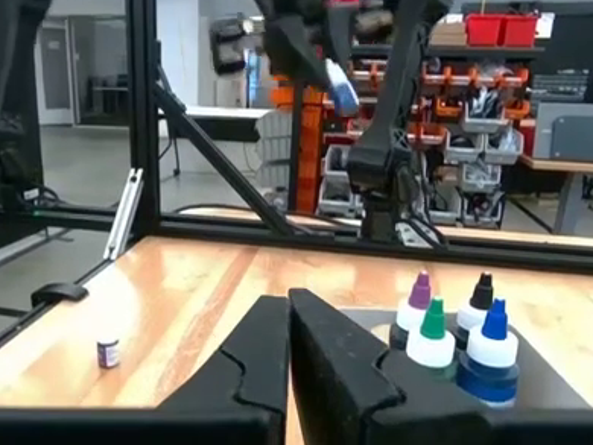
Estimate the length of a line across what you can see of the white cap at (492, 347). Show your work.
True size ~ 2.8 cm
Endpoints: (469, 343), (517, 352)
Size in the image = sqrt((517 - 469)**2 + (352 - 343)**2) = 49 px
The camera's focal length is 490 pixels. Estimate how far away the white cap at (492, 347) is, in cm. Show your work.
Distance = focal length * true size / size in the image = 490 * 2.8 / 49 = 28.0 cm
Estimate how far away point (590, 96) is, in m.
3.486
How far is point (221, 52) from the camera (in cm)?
46.0
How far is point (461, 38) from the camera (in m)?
2.042
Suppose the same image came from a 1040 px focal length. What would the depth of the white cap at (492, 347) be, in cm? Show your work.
Distance = focal length * true size / size in the image = 1040 * 2.8 / 49 = 59.4 cm
